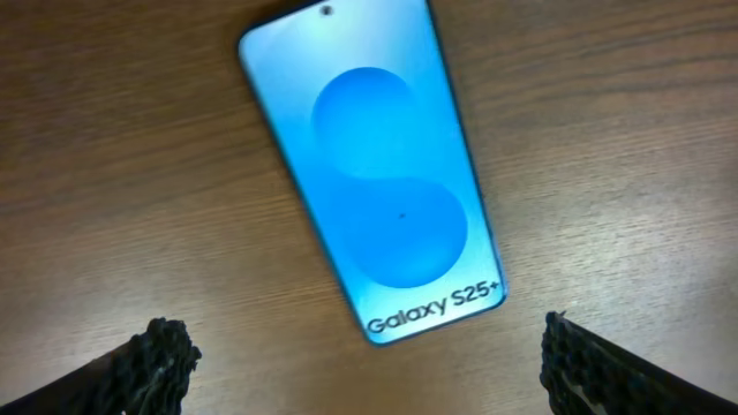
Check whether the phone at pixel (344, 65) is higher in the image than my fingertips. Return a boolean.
True.
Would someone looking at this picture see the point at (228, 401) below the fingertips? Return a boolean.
True.
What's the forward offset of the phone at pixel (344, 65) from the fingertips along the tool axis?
Close to 0.086 metres.
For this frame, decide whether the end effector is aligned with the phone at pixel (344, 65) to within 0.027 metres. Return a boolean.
False
